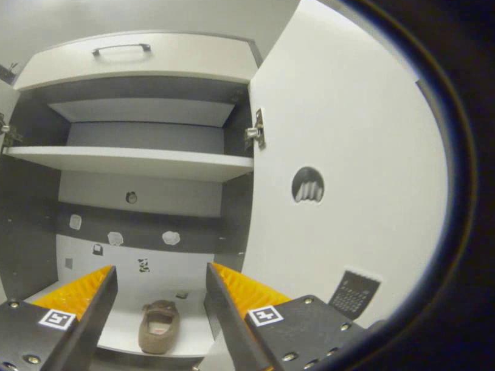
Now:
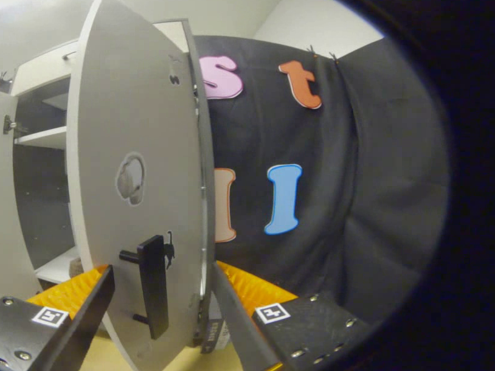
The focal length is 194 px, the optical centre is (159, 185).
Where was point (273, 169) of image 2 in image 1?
hidden
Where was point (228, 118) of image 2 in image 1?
hidden
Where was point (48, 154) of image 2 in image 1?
[44, 174]
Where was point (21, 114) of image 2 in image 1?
[18, 116]
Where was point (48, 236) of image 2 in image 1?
[28, 272]
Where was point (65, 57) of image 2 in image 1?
[96, 52]
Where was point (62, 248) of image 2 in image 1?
[42, 284]
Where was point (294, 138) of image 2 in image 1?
hidden
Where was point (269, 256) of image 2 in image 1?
hidden
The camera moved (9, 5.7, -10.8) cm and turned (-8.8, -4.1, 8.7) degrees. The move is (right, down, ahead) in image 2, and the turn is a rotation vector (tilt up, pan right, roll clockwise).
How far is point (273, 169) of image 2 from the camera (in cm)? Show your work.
Match in image 1: hidden, so can't triangulate
Depth ~ 59.5 cm
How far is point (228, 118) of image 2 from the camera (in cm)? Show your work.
Match in image 1: hidden, so can't triangulate
Depth ~ 60.0 cm
